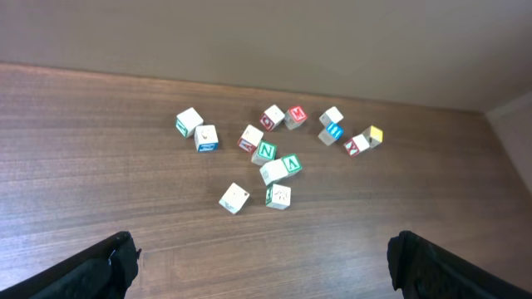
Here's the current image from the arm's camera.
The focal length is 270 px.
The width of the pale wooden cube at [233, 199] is 3 cm.
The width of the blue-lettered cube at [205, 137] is 3 cm.
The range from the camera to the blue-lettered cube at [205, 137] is 41 cm.
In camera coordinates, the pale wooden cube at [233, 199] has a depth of 39 cm.
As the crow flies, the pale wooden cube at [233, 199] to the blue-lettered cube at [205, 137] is 10 cm.
